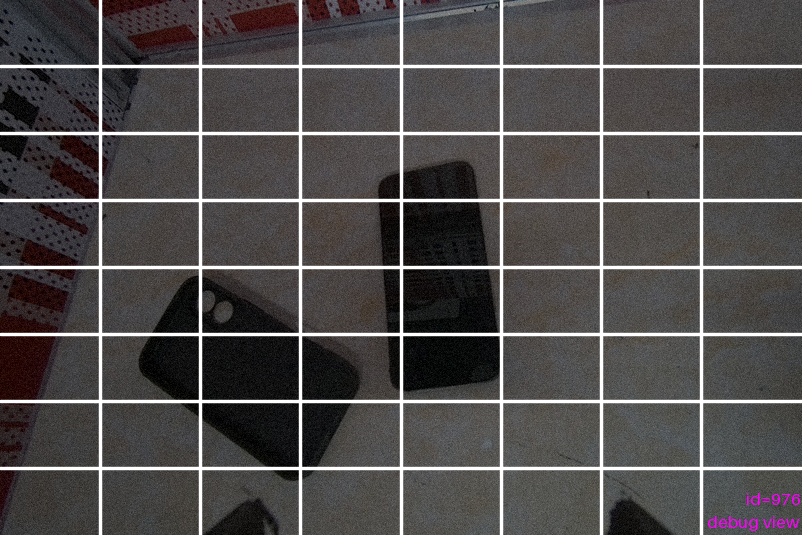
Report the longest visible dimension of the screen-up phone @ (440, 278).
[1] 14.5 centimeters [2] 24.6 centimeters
[1] 14.5 centimeters
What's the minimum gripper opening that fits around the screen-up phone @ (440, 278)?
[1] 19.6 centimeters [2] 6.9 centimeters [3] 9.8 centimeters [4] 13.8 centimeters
[2] 6.9 centimeters
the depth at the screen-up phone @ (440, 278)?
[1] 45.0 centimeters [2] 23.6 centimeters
[2] 23.6 centimeters
